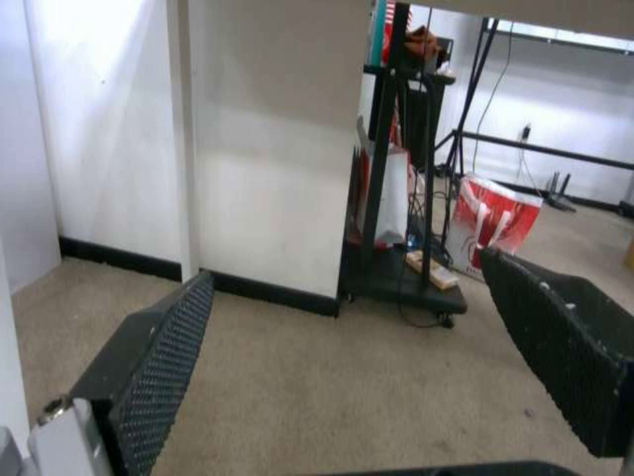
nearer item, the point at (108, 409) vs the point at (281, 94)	the point at (108, 409)
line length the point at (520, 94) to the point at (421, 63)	2263 mm
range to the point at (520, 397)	830 mm
